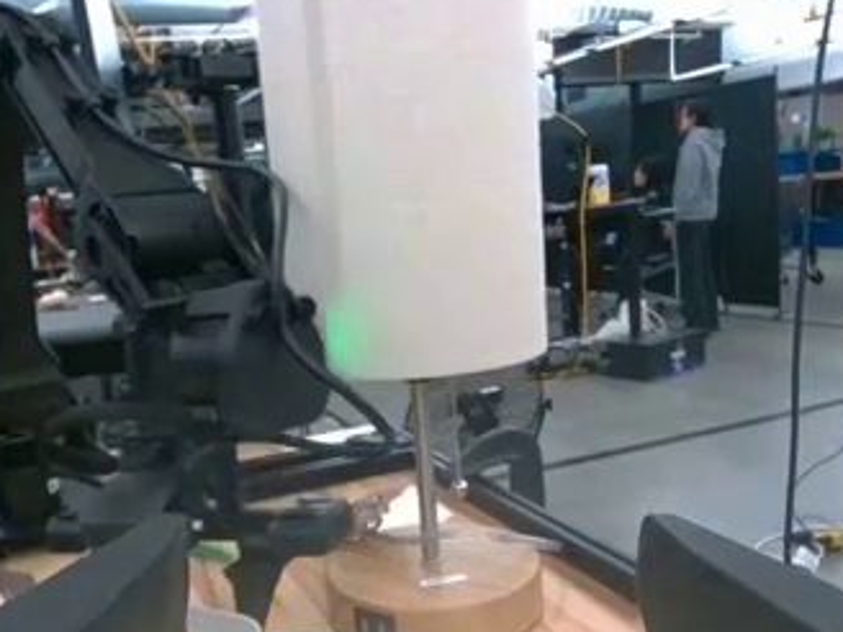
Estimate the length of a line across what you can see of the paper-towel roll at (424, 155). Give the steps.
True span: about 13.7 cm
Opposite edges: (273, 162), (537, 151)
Span in the image = sqrt((537 - 273)^2 + (162 - 151)^2) = 264 px
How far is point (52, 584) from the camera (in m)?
0.082
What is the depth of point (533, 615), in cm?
51.2
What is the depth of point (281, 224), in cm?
45.1
